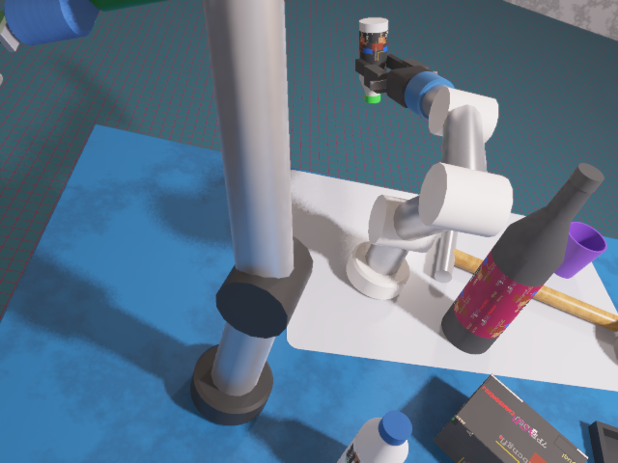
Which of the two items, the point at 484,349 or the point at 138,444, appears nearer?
the point at 138,444

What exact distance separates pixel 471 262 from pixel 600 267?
0.291m

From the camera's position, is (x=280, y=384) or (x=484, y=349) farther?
(x=484, y=349)

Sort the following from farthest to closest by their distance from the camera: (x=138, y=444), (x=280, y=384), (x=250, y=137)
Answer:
(x=280, y=384)
(x=138, y=444)
(x=250, y=137)

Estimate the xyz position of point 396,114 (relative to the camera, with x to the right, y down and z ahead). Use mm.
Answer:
(371, -498, 2444)

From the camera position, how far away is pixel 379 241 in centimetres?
75.4

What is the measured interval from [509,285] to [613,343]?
1.029ft

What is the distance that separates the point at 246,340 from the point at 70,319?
24.9cm

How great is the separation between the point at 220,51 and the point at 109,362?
41.4cm

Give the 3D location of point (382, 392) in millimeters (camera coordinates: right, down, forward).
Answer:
(92, 200, 715)

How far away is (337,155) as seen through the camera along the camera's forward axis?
6.924 feet

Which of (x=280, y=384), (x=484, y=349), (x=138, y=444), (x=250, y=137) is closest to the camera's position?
(x=250, y=137)

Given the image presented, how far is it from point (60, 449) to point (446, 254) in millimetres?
592

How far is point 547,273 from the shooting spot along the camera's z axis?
68.3 centimetres

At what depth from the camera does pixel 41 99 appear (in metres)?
1.877

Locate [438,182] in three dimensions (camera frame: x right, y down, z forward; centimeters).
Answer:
(13.4, -5.0, 59.5)

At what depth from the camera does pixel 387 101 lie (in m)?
2.501

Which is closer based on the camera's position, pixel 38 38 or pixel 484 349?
pixel 38 38

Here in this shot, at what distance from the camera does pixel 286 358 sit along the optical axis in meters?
0.712

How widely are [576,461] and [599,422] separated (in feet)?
0.432

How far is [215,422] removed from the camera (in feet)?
2.043

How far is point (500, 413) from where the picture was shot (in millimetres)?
665

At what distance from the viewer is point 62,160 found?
1707 millimetres
